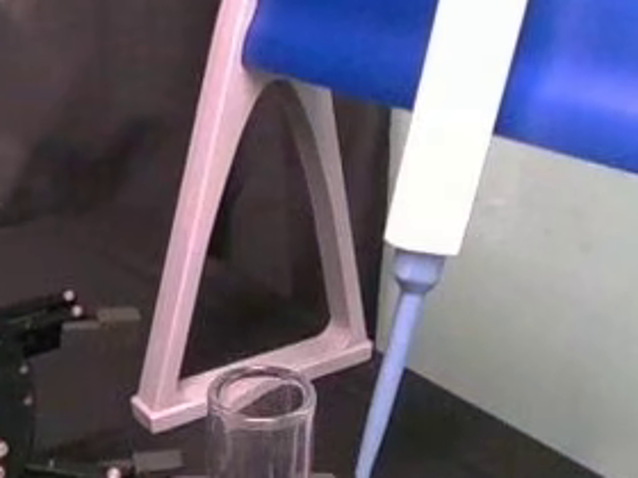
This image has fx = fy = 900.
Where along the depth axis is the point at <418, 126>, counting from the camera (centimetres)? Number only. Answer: 33.0
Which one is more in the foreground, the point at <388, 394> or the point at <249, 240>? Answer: point at <388, 394>
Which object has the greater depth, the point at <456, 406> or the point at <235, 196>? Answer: point at <235, 196>
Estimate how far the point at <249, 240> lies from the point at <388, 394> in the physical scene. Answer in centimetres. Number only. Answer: 60.8
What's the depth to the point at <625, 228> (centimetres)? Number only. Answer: 78.5
